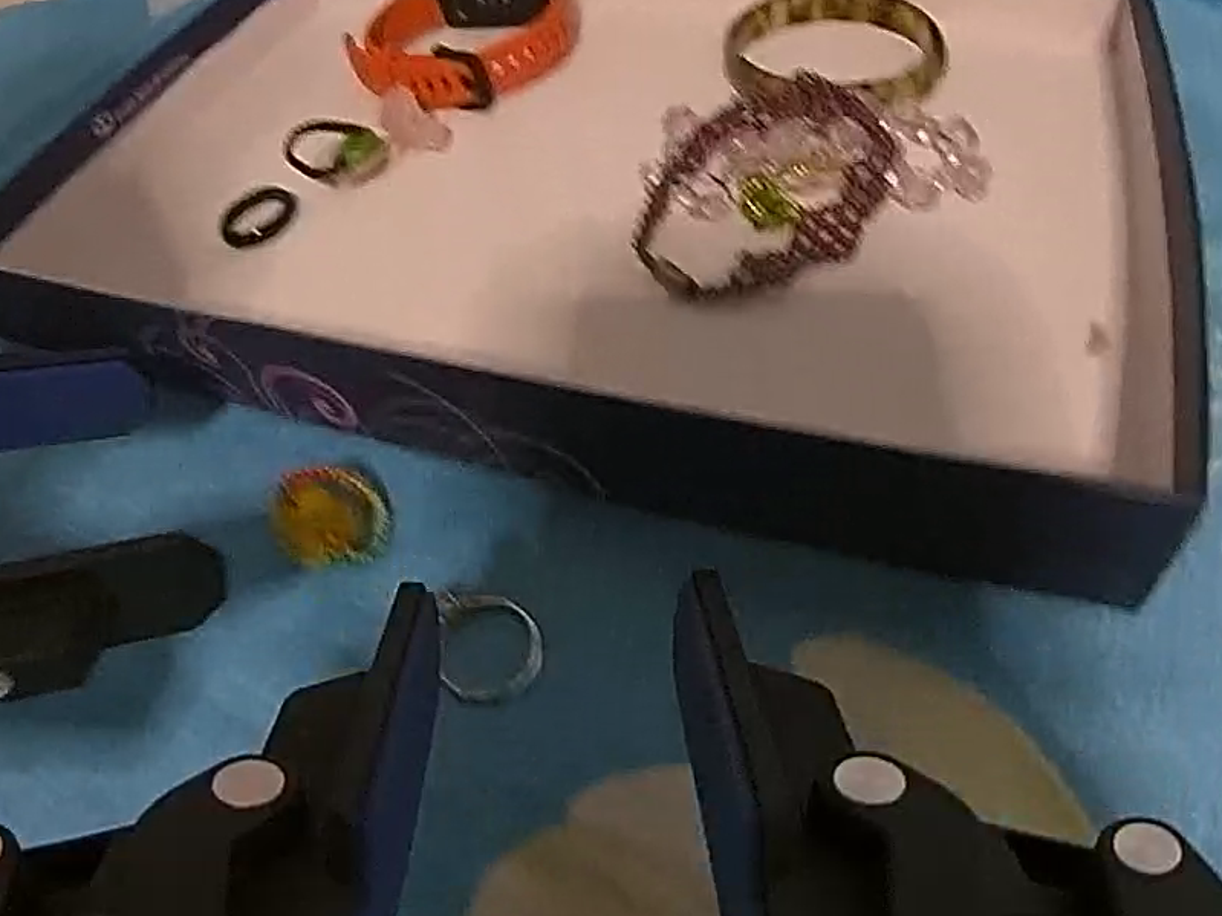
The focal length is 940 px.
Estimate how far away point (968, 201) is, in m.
0.195
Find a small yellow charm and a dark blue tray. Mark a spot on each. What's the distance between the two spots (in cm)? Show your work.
Small yellow charm: at (329, 514), depth ≈ 16.8 cm
Dark blue tray: at (1149, 236), depth ≈ 16.5 cm
Offset across the image ≈ 17.4 cm
Depth offset = 16.8 − 16.5 = 0.3 cm
Distance = √(offset across the image² + depth offset²) = √(17.4² + 0.3²) = 17.4 cm
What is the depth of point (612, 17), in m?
0.282
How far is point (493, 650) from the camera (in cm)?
15.0
